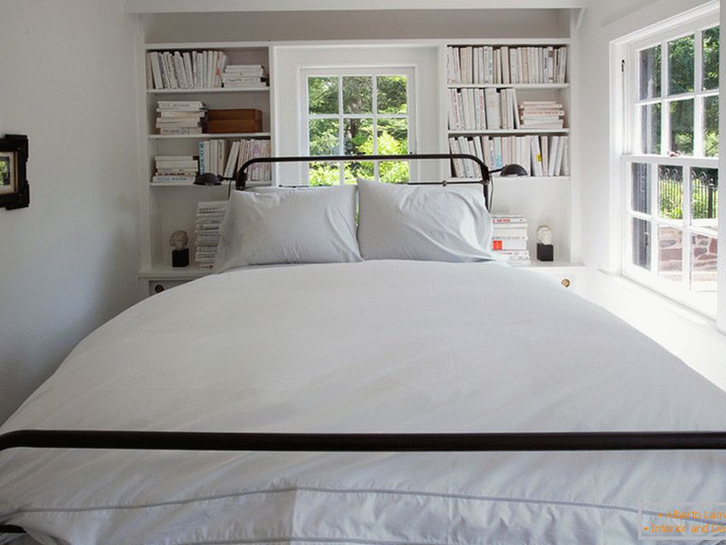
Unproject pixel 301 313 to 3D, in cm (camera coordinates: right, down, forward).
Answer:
(-18, 12, 243)

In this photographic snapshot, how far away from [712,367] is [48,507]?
252cm

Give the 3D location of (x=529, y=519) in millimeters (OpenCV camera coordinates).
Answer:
(274, 406, 1374)

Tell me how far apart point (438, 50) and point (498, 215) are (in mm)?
994

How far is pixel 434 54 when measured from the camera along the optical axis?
4789 millimetres

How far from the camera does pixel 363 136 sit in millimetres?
4860

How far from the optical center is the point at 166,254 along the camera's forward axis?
491cm

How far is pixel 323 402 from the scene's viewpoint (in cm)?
167

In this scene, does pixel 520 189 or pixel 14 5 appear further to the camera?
pixel 520 189

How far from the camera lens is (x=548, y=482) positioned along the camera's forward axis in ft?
4.64

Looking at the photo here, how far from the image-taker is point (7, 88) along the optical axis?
10.2 feet

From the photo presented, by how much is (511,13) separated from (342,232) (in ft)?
6.57

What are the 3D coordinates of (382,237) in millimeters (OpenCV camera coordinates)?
(83, -152, 3636)

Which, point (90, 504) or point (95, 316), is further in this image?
point (95, 316)

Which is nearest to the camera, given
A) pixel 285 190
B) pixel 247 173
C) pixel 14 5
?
pixel 14 5

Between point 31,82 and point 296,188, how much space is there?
48.9 inches

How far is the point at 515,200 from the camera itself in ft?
16.1

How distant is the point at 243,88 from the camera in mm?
4635

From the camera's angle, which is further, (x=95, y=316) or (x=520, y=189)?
(x=520, y=189)

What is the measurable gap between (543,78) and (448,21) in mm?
652

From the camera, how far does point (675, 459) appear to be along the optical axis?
145 cm

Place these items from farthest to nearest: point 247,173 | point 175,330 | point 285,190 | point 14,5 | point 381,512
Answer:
point 247,173 > point 285,190 > point 14,5 > point 175,330 > point 381,512

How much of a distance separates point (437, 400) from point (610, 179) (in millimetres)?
2881
